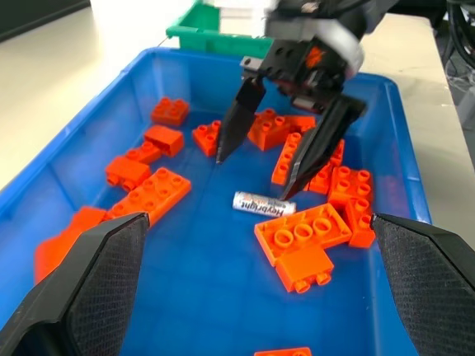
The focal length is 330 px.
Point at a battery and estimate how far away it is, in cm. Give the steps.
Pixel: (246, 202)
Edge pixels: (233, 199), (294, 212)
Size in the image = √((294 − 233)² + (212 − 199)²) = 62 px
Physical size ≈ 4.4 cm
Depth = focal length × physical size ÷ size in the image = 330 × 4.4 ÷ 62 = 23.4 cm
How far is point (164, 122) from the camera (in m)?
0.309
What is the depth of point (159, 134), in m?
0.276
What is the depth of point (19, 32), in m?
0.474
